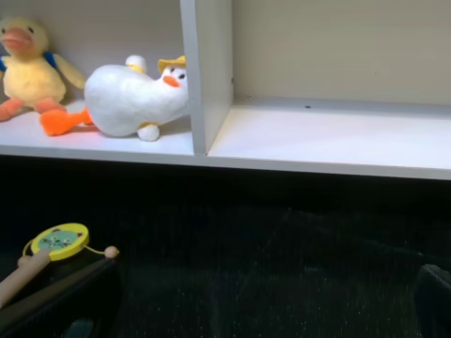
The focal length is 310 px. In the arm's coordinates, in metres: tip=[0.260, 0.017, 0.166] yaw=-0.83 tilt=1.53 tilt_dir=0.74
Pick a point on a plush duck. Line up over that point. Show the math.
Plush duck: at (134, 102)
Spot straight below the gripper: below the image
Offset right in the image ≈ -0.141 m
Offset up in the image ≈ 0.232 m
Image right, in the arm's axes = (cos(yaw), sin(yaw)) = (cos(-0.83), sin(-0.83)) = (0.675, -0.738)
Image up, in the arm's axes = (-sin(yaw), cos(yaw)) = (0.738, 0.675)
Move = offset right * image right + offset up * image up = -0.141 * (0.675, -0.738) + 0.232 * (0.738, 0.675) = (0.076, 0.261) m
Target = tip + move = (0.260, 0.017) + (0.076, 0.261) = (0.336, 0.278) m
Length of the move = sqrt(0.076^2 + 0.261^2) = 0.272 m
Lined up to begin with (within 0.02 m)? 0.272 >= 0.02, so no
